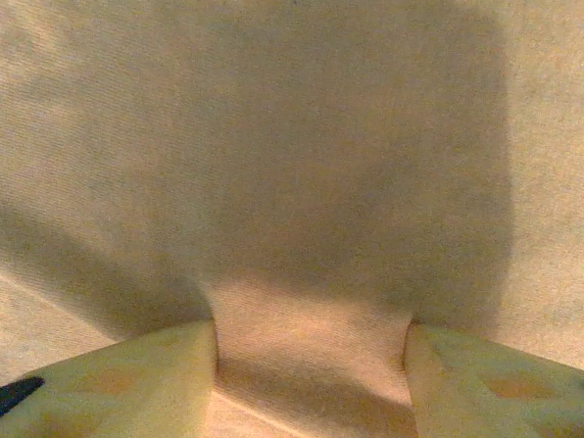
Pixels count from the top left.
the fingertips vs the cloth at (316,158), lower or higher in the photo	Lower.
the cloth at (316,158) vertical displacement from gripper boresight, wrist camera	46 mm up.
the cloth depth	77 mm.
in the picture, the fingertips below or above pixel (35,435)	Above.
